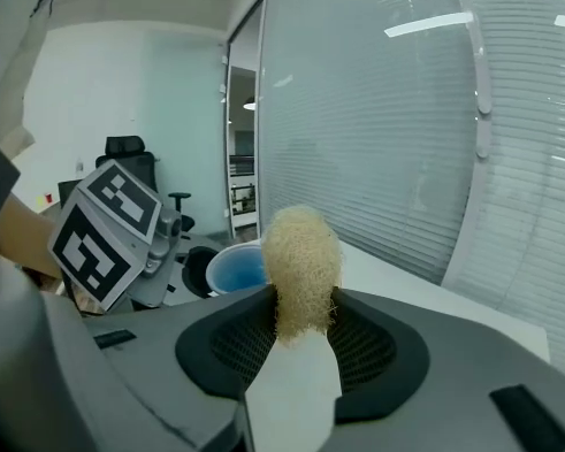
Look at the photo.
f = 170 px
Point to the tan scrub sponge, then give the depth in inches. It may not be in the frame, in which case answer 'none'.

(302, 274), 4.0 inches

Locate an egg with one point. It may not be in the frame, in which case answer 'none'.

none

